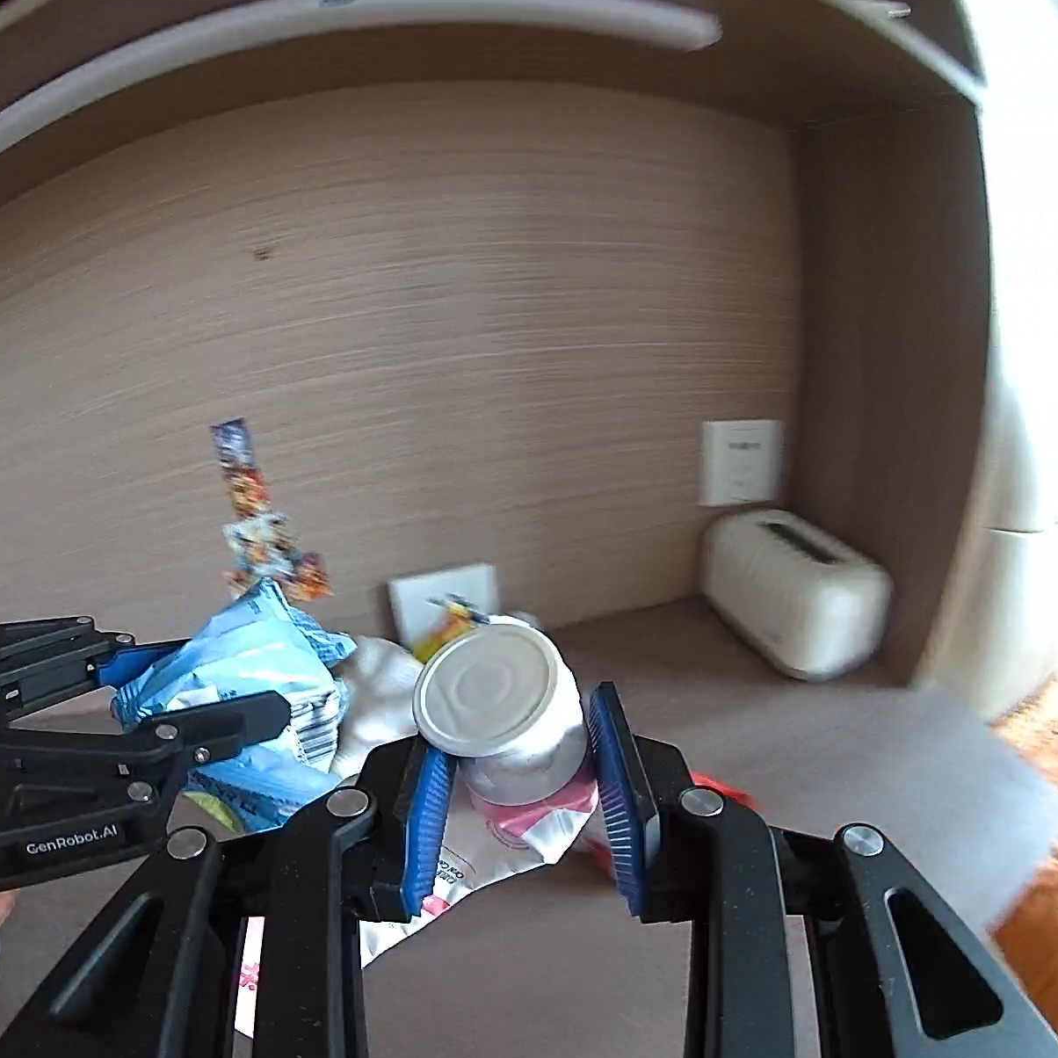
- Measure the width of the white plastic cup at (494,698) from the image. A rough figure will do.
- 26 millimeters.
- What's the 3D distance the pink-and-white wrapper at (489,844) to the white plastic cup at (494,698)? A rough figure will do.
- 43 millimeters.
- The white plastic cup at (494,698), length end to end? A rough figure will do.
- 37 millimeters.
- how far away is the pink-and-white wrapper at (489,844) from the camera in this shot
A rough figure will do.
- 115 millimeters.
